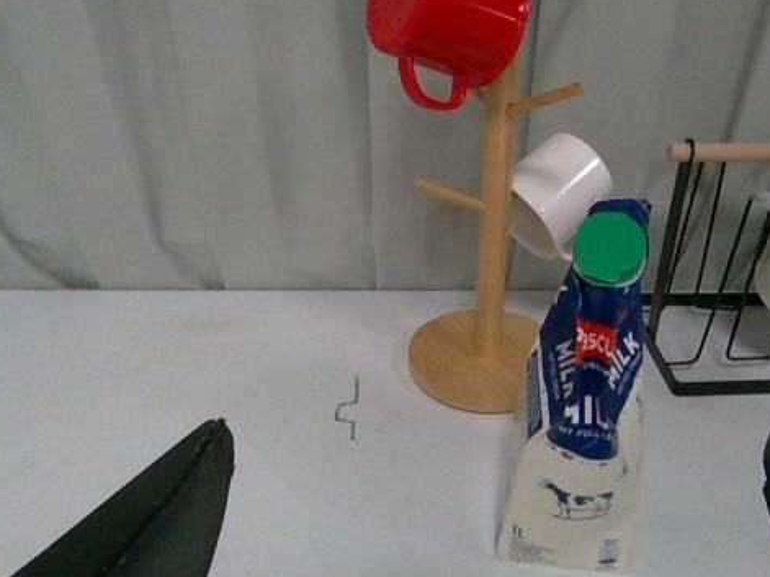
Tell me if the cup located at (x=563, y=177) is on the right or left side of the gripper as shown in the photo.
Right

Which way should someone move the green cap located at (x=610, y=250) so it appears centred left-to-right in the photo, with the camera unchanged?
Left

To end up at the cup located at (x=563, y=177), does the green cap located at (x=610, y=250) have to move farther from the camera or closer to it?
Farther

